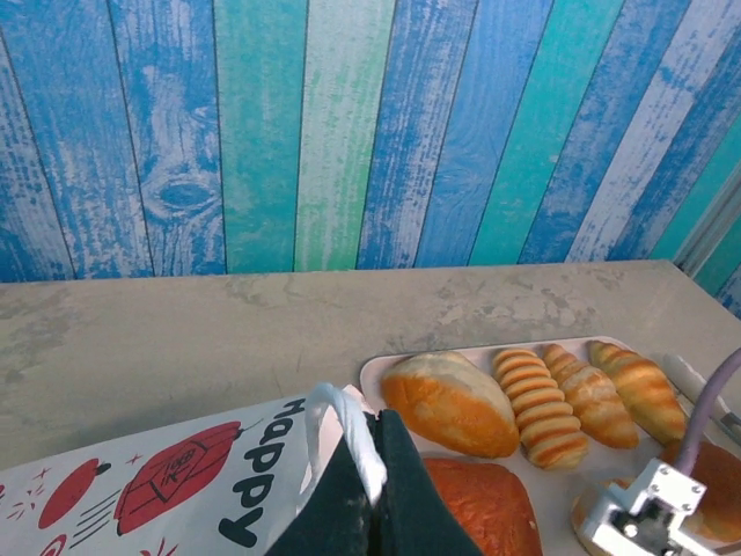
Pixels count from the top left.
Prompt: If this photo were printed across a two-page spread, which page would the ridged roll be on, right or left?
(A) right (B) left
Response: (A)

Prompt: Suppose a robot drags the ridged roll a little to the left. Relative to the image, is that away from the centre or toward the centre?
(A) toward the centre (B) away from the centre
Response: (A)

